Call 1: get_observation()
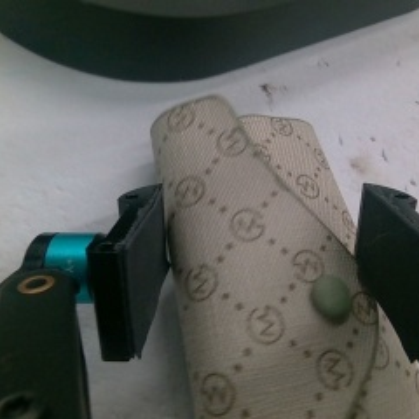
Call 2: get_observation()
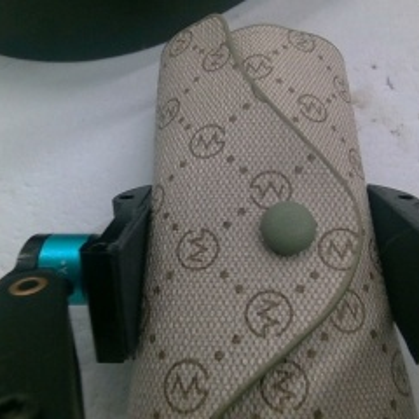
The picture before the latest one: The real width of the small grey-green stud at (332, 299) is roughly 1.0 cm.
